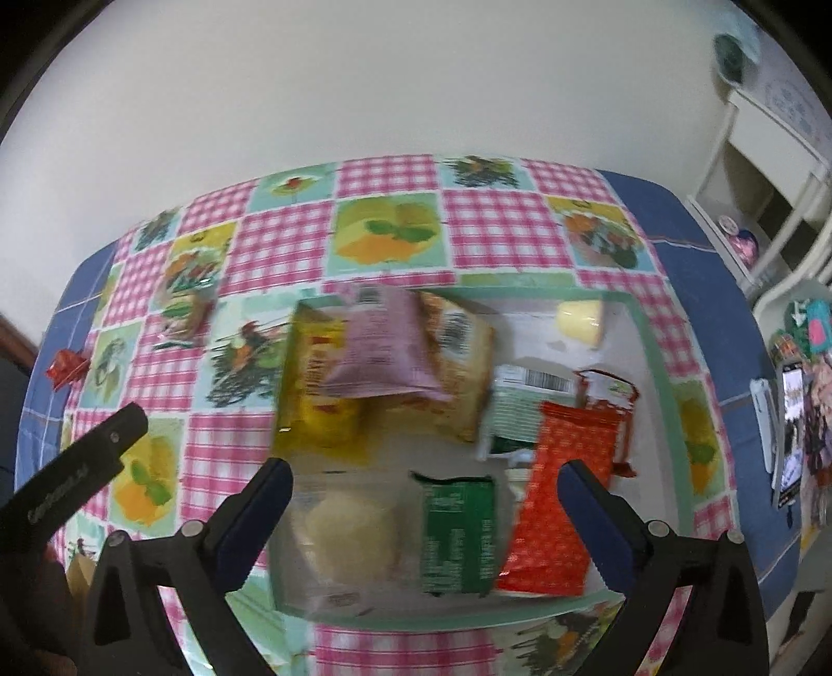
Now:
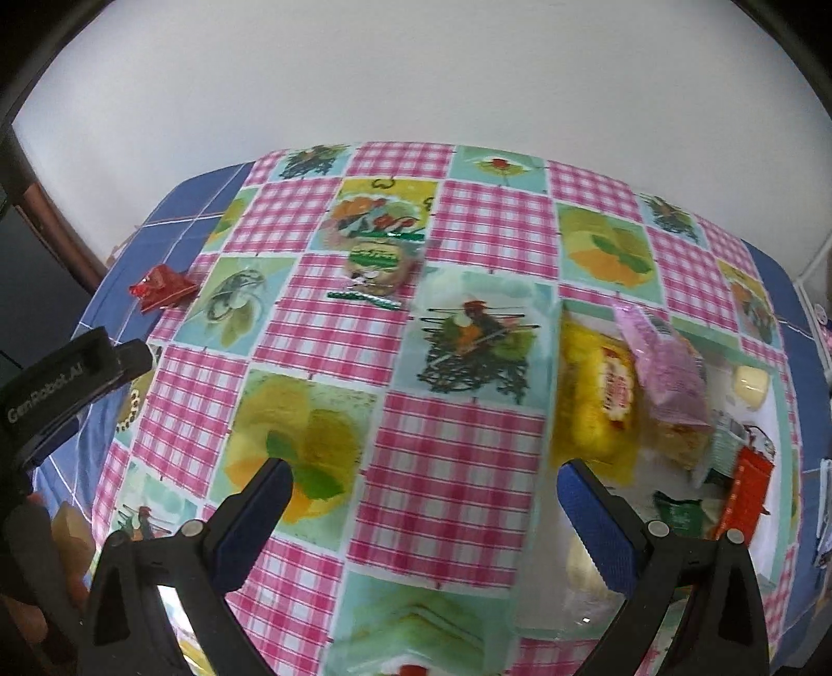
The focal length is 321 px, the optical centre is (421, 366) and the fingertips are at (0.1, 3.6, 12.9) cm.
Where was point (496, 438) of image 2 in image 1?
[257, 437]
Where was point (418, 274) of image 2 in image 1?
[213, 311]
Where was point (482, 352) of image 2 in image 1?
[250, 366]
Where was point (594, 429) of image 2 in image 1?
[305, 417]
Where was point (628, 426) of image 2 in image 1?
[345, 408]
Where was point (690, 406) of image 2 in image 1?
[383, 374]
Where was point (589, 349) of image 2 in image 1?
[306, 341]
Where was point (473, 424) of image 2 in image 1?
[242, 429]
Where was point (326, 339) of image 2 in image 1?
[157, 383]
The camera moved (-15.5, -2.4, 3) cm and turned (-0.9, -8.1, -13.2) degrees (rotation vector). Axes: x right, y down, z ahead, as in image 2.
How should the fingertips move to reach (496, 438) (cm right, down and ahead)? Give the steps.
Same point in image 1: (257, 437)
Lens distortion: too large to triangulate
Depth: about 21.1 cm
Right of the camera: about 5.1 cm
Down from the camera: about 4.9 cm
Offset = (right, down, depth) - fingertips = (5.1, 4.9, 21.1) - (0.1, 3.6, 12.9) = (5.0, 1.3, 8.2) cm
Would the fingertips close on that exact spot? no
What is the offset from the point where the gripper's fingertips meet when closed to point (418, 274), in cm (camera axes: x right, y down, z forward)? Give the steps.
Same point in image 1: (213, 311)
Lens distortion: too large to triangulate
Depth: about 27.5 cm
Right of the camera: about -0.2 cm
Down from the camera: about -8.1 cm
Offset = (right, down, depth) - fingertips = (-0.2, -8.1, 27.5) - (0.1, 3.6, 12.9) = (-0.3, -11.7, 14.6) cm
Would the fingertips close on that exact spot? no
